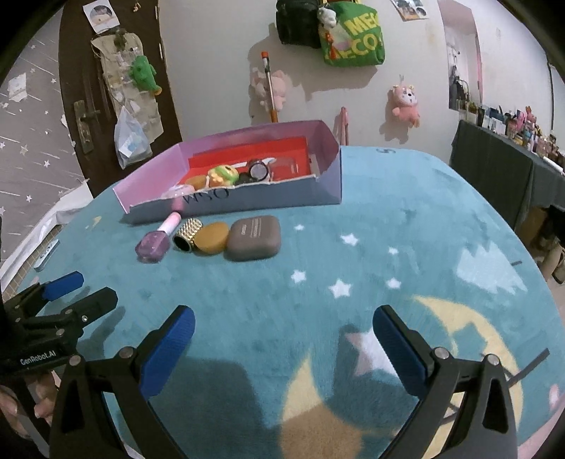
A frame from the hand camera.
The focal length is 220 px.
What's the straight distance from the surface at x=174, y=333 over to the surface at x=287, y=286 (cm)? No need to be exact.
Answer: 10 cm
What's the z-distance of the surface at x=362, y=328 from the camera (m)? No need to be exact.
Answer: 0.13 m
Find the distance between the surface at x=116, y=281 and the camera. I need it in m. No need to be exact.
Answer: 0.19 m
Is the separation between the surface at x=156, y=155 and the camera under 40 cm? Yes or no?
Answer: No
